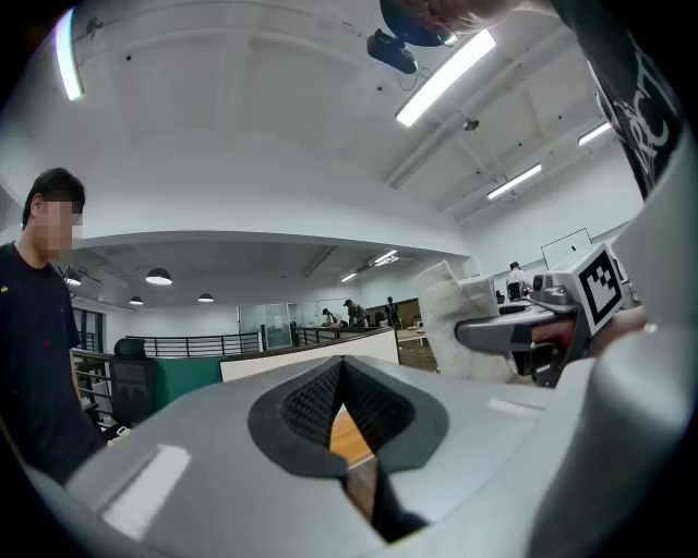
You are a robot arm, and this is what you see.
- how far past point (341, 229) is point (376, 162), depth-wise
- approx. 0.51 m
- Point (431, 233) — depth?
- approx. 3.03 m
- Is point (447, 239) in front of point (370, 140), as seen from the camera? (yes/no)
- no
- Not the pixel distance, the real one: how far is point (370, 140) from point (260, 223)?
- approx. 2.03 m
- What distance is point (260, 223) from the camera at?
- approx. 1.46 m
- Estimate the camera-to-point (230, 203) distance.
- approx. 1.34 m
